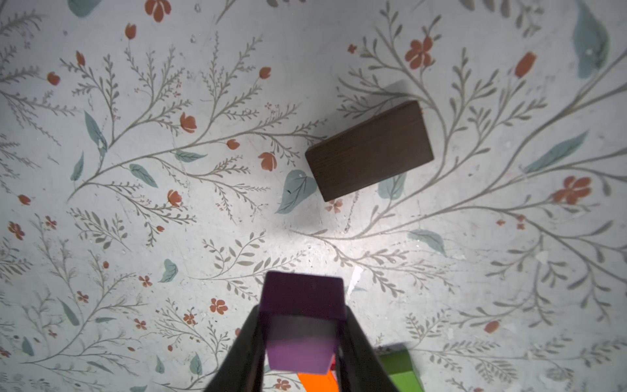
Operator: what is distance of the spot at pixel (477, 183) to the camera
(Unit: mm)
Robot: In camera coordinates, the spot at pixel (477, 183) has a depth of 123 mm.
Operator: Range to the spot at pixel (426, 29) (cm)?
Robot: The range from the camera to the spot at pixel (426, 29) is 10.5 cm.
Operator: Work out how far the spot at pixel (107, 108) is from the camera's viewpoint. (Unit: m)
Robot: From the viewpoint of this photo, the spot at pixel (107, 108) is 0.145 m away.
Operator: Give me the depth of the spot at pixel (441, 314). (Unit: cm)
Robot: Looking through the camera, the spot at pixel (441, 314) is about 15.3 cm away.
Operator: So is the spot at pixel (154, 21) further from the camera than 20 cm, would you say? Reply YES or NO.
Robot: NO.
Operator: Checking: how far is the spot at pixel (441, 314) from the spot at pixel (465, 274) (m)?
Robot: The segment joining the spot at pixel (441, 314) and the spot at pixel (465, 274) has a length of 0.033 m.
